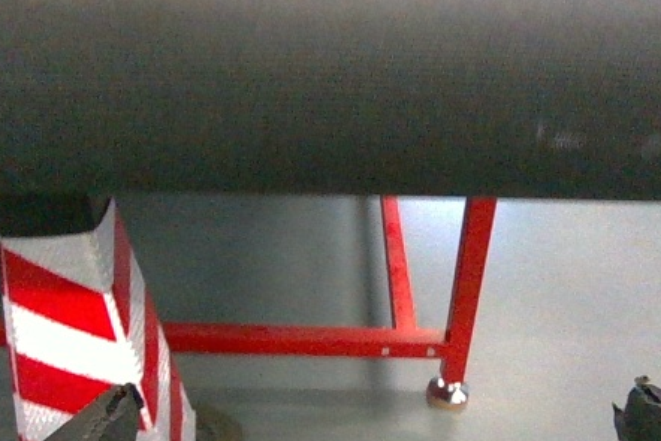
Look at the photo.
From one end to the other, the red strip at pixel 66,302 is roughly 0.124 m.
